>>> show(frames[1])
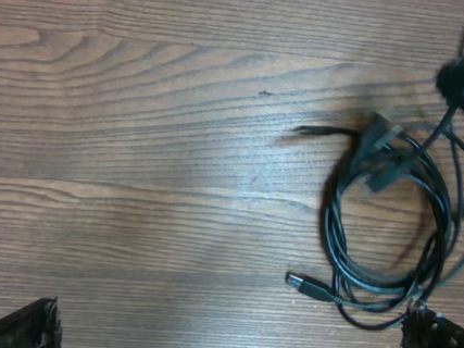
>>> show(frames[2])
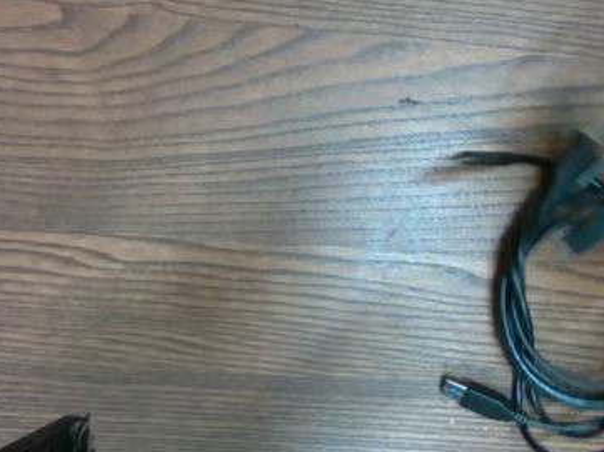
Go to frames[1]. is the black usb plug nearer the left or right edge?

Right.

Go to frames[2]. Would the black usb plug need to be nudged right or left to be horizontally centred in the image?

Left.

